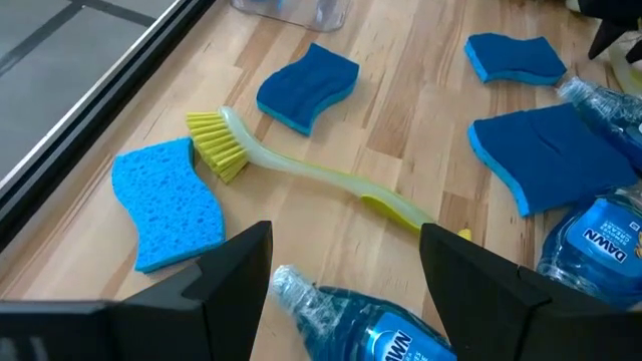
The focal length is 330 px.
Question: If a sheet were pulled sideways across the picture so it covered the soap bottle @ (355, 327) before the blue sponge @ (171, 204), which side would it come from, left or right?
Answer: right

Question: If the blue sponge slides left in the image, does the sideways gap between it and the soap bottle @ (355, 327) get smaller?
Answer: no

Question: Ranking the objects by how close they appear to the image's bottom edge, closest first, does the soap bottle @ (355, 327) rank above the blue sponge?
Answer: yes

